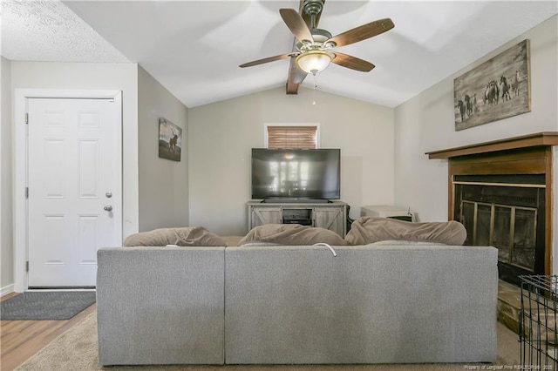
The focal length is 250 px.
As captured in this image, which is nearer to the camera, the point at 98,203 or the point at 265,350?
the point at 265,350

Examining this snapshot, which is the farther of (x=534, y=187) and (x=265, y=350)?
(x=534, y=187)

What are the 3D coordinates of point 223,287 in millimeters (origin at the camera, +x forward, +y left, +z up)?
(1511, 329, -609)

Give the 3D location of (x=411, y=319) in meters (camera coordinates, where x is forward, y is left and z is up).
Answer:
(1.51, -0.79, -0.80)

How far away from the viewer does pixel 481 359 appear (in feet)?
5.09

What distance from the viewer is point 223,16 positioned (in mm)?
2238

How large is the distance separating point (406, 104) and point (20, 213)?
17.9 feet

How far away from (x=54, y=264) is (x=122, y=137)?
1588 mm

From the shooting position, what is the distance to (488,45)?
97.9 inches

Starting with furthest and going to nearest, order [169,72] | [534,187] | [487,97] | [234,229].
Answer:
[234,229]
[169,72]
[487,97]
[534,187]

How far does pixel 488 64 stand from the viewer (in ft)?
8.45

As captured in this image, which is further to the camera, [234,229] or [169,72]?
[234,229]

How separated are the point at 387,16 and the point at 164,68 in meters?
2.42

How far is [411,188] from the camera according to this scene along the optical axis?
4152 mm

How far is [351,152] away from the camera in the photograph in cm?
475

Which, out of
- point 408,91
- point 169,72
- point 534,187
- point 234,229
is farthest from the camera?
point 234,229

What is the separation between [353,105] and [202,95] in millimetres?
2713

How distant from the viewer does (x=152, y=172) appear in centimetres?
307

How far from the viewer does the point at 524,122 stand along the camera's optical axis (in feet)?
7.30

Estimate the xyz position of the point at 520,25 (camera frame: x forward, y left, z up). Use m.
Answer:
(2.14, -2.04, 1.35)

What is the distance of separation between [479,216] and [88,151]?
4.29m

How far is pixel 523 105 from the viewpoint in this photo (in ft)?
7.23

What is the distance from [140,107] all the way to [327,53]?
203 cm
